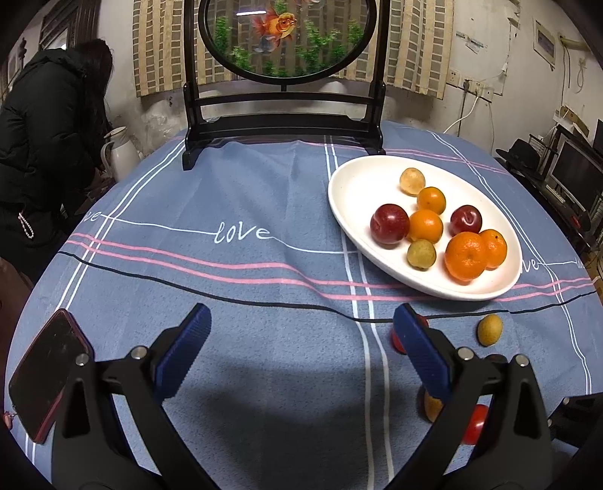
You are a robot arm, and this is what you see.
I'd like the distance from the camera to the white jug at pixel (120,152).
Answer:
613 millimetres
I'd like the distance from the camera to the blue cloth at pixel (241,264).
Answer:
200 millimetres
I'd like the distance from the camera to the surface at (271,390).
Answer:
126 millimetres
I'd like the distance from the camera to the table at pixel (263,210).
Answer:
256 millimetres
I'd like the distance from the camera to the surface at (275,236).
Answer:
226 millimetres
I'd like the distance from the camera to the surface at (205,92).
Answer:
867 millimetres
